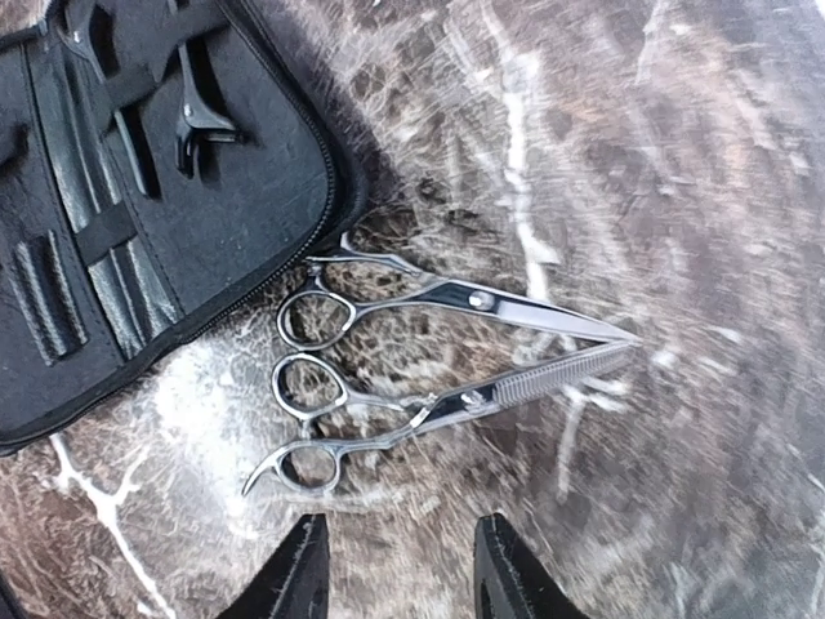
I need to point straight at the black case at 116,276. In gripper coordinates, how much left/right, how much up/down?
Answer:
left by 0.117 m, up by 0.033 m
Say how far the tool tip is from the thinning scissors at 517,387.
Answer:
approx. 0.093 m
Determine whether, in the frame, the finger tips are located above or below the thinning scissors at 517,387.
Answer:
below
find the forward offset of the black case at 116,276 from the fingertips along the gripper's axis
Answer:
approx. 0.084 m
